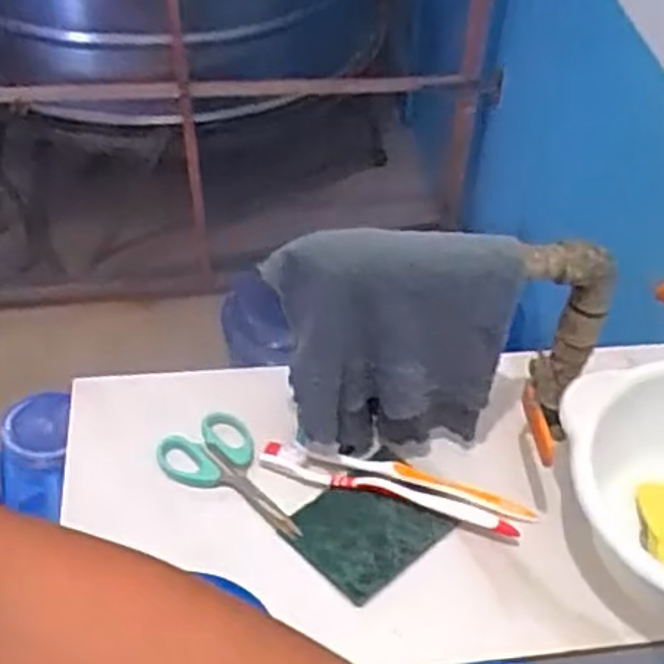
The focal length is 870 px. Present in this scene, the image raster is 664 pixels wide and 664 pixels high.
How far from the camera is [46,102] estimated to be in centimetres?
178.4

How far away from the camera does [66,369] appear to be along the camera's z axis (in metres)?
2.08

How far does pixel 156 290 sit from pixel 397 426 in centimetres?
148.1

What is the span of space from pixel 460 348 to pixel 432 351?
0.02 meters

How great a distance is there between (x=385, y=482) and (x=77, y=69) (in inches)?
56.28

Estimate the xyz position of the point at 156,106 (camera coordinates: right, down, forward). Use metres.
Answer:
(-0.324, -0.413, 1.803)

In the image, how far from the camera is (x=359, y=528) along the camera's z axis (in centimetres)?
57.5

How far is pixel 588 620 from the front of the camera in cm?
54.0

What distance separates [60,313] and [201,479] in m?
1.51

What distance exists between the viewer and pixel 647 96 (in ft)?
5.39

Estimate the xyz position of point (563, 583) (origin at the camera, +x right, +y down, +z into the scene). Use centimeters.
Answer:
(15.8, 17.2, 56.1)

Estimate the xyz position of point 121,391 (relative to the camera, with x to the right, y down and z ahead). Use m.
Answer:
(-0.158, 0.050, 0.684)

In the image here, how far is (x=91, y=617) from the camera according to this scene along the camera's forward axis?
0.29 m

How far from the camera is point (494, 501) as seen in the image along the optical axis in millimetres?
583

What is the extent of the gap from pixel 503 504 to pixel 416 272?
18.0 cm

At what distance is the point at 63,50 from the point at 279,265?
141.7 centimetres

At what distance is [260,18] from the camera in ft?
5.86

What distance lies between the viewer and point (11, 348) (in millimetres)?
2069
